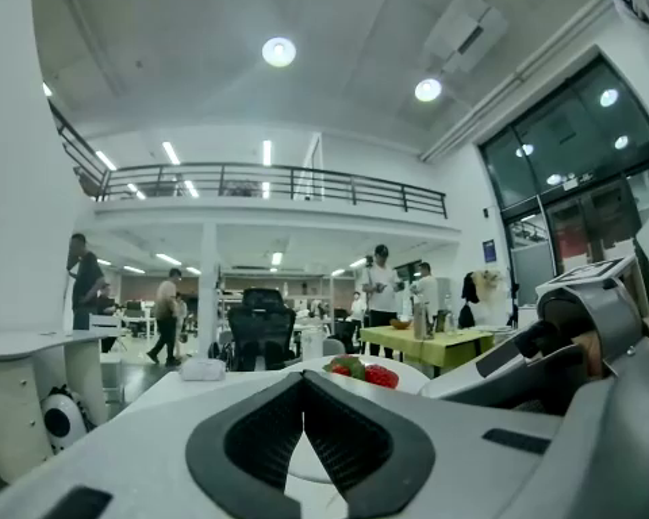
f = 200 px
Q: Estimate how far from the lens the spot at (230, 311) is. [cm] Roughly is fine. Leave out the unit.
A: 139
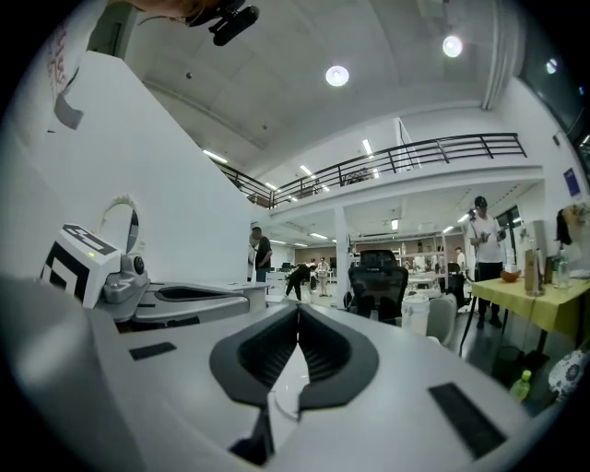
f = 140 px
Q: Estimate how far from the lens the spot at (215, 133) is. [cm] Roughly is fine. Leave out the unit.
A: 433
